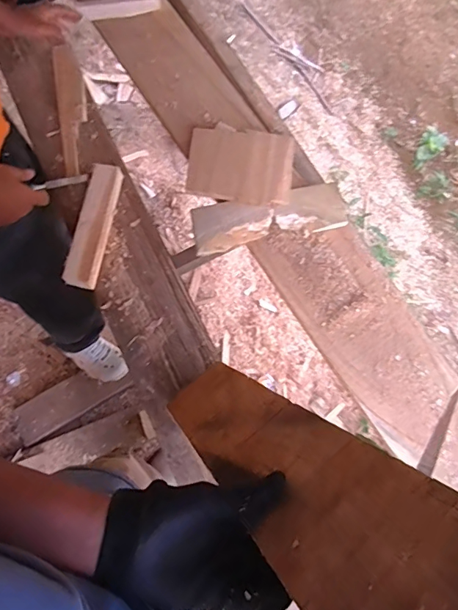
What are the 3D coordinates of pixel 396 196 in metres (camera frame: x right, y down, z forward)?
(0.858, -0.557, 2.237)

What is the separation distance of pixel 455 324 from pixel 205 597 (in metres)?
2.100

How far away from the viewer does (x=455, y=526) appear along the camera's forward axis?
0.247 m

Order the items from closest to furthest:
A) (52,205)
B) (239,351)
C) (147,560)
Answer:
(147,560) < (52,205) < (239,351)

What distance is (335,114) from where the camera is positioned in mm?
2231

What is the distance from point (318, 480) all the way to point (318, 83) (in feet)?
7.593

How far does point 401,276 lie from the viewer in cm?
214.1

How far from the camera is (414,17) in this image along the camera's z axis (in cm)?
233.7

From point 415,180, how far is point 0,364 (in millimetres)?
2057

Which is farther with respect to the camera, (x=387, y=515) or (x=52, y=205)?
(x=52, y=205)

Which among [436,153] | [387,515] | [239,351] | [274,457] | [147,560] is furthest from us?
[436,153]

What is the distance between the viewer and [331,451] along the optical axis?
37.2 centimetres

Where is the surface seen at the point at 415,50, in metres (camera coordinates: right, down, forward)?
(0.965, -1.319, 2.269)

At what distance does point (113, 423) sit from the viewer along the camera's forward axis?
1.333 meters

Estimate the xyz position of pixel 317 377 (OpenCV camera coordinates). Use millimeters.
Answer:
(348, 284, 1721)

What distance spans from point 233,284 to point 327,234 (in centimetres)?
75.0

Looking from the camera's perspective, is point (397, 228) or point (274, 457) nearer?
point (274, 457)

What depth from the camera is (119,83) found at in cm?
186.3

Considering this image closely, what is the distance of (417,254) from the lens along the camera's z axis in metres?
2.201

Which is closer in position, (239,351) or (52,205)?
(52,205)

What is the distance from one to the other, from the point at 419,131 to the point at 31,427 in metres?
2.181

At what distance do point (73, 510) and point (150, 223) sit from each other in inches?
23.56

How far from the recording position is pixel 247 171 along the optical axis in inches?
32.87
